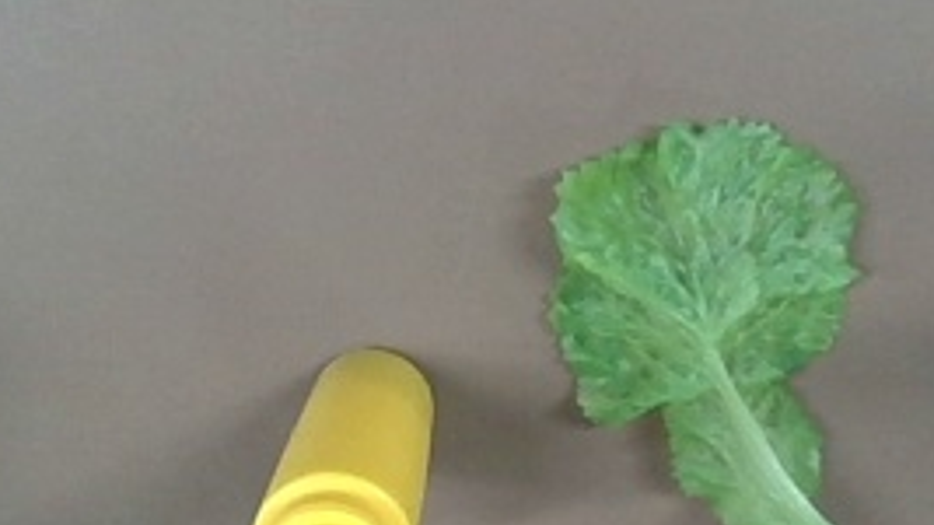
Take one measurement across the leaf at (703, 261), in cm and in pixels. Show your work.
True span ≈ 13.8 cm
Opposite edges: (698, 495), (707, 124)
Span in the image = √((707 − 698)² + (495 − 124)²) = 371 px
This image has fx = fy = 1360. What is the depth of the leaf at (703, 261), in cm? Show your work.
Distance from the camera = focal length × true span / span in the image = 1360 × 13.8 / 371 = 50.6 cm
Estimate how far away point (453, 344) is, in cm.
52.0
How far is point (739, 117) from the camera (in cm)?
49.5
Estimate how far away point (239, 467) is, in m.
0.54
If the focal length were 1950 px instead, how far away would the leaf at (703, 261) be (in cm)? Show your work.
Distance from the camera = focal length × true span / span in the image = 1950 × 13.8 / 371 = 72.5 cm
